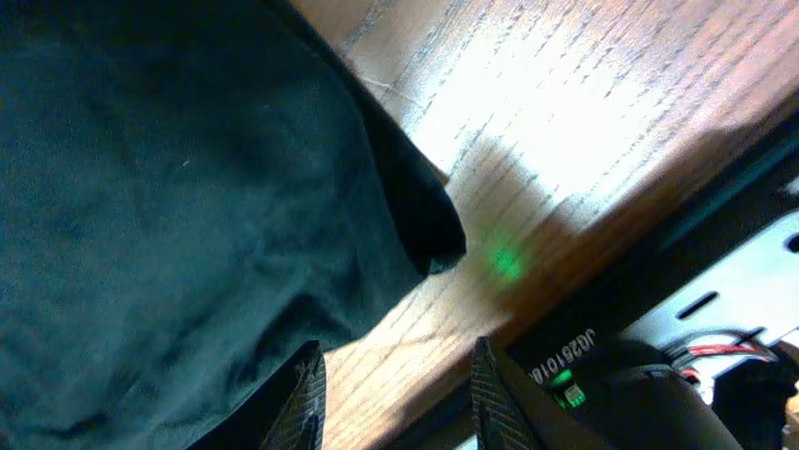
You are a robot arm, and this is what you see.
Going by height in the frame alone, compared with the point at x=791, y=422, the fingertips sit higher.
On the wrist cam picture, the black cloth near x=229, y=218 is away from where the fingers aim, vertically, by 1.9 centimetres up.
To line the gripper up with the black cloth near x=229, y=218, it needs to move 5.3 centimetres left.
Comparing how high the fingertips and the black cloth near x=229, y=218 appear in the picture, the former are lower.
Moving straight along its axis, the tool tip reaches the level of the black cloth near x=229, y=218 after 4.6 centimetres.
